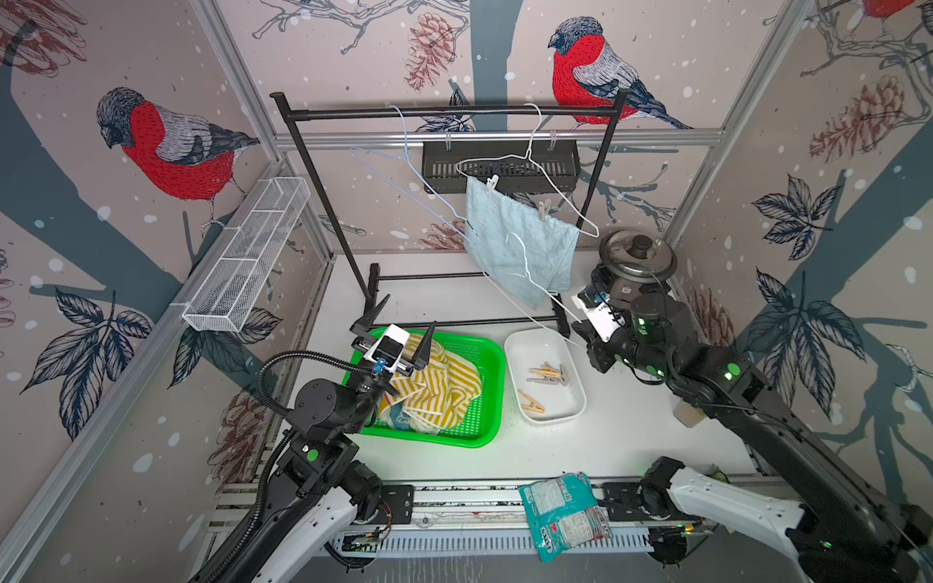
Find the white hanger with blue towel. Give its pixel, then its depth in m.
(596, 233), 0.732 m
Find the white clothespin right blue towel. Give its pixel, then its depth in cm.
(544, 209), 76.3 cm
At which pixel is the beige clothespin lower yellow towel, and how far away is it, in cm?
(532, 405), 87.7 cm
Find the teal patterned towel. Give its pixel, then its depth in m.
(396, 410), 0.860 m
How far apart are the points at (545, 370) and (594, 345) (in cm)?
39.7
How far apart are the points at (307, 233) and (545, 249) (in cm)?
80.0
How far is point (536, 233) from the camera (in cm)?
84.5
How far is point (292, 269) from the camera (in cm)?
108.8
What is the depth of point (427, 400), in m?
0.807
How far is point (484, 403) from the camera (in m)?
0.899
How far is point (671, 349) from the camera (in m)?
0.466
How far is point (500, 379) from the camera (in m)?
0.837
